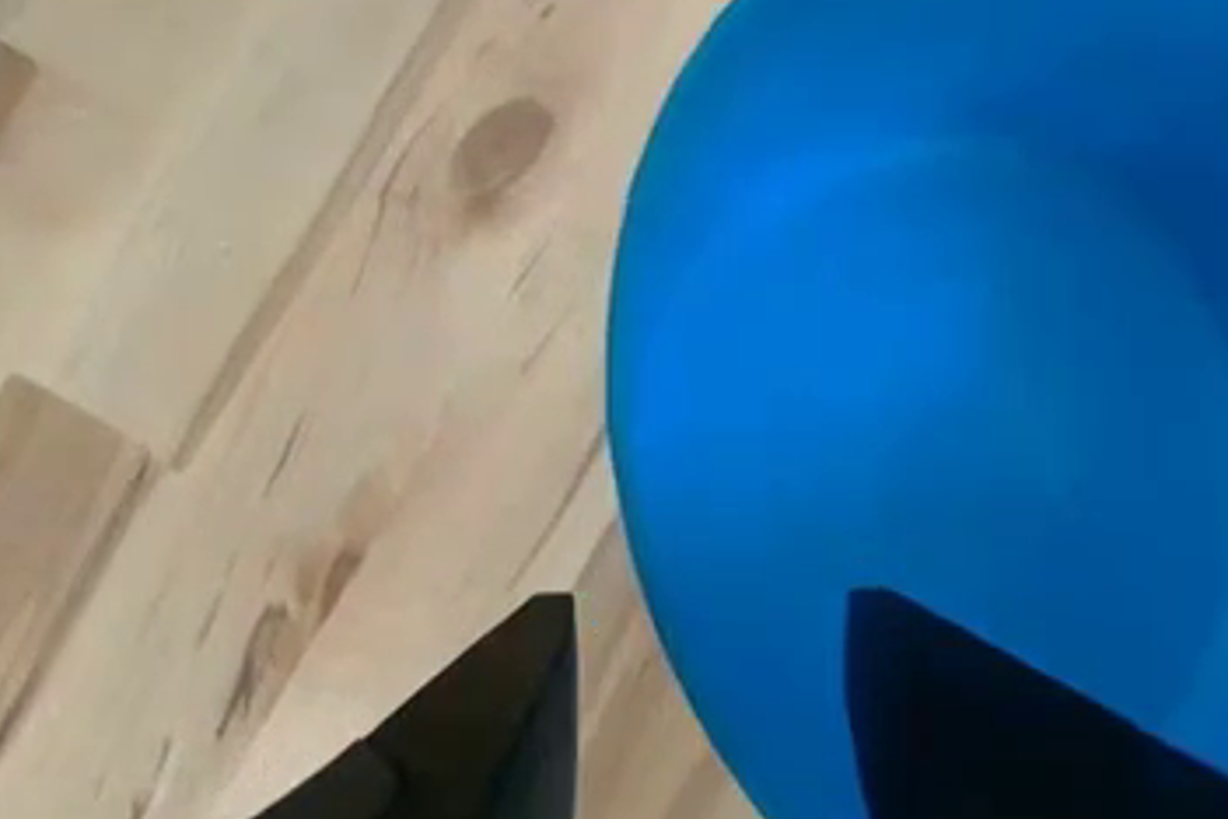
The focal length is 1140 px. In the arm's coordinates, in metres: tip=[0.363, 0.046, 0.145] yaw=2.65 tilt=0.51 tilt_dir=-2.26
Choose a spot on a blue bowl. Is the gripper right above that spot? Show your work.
Blue bowl: at (1131, 348)
Where the gripper would land: (592, 618)
Offset right in the picture ≈ 0.065 m
Offset up in the picture ≈ 0.038 m
Picture right, in the arm's axes = (cos(yaw), sin(yaw)) = (cos(2.65), sin(2.65)) = (-0.882, 0.472)
Picture up, in the arm's axes = (-sin(yaw), cos(yaw)) = (-0.472, -0.882)
Move = offset right * picture right + offset up * picture up = 0.065 * (-0.882, 0.472) + 0.038 * (-0.472, -0.882) = (-0.075, -0.003) m
Target = tip + move = (0.363, 0.046) + (-0.075, -0.003) = (0.288, 0.043) m
Length of the move = sqrt((-0.075)^2 + (-0.003)^2) = 0.075 m
Lined up (within 0.02 m)? 0.075 >= 0.02, so no
